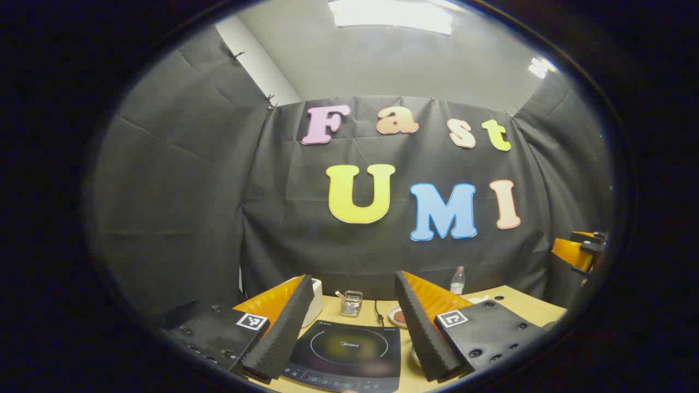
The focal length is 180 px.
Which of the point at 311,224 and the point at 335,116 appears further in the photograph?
the point at 335,116

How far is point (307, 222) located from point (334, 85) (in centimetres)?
241.6

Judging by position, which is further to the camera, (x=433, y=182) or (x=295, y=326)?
(x=433, y=182)

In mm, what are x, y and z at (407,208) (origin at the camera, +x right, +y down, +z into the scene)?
(291, 53, 835)

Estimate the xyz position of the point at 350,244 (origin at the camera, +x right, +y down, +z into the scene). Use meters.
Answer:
(0.005, 0.249, 0.827)

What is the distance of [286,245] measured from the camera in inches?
33.45

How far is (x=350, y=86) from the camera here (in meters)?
2.097

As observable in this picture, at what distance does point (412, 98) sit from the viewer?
1.043 metres

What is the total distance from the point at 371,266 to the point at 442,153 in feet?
2.671

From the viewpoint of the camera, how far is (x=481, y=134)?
0.898 meters

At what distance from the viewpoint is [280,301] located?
3.71 inches

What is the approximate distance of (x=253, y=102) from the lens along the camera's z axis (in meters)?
0.976

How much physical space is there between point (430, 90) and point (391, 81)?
1.905ft

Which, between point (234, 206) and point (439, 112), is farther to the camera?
point (439, 112)

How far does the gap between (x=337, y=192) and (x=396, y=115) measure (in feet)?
2.288

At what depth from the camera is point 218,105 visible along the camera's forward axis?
654 millimetres

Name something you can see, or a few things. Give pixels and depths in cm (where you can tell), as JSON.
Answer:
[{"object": "white toaster", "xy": [314, 301]}, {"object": "induction cooktop", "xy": [345, 352]}, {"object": "black cord", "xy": [379, 316]}, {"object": "small metal holder", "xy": [351, 303], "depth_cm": 60.4}, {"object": "clear bottle", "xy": [457, 281]}]

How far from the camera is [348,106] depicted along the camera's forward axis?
108.2 cm
